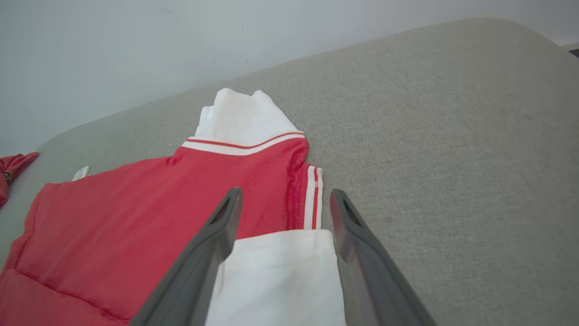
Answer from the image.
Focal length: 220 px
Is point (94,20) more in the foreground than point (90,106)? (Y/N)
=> Y
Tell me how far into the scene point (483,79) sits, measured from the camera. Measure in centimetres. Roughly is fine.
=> Its depth is about 24 cm.
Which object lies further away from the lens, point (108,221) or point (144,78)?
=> Farther: point (144,78)
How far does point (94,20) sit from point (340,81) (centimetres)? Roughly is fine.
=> They're about 65 cm apart.
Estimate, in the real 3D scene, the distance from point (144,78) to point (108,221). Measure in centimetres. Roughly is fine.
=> It comes to 57 cm.
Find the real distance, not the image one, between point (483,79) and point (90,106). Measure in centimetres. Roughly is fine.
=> approx 103 cm
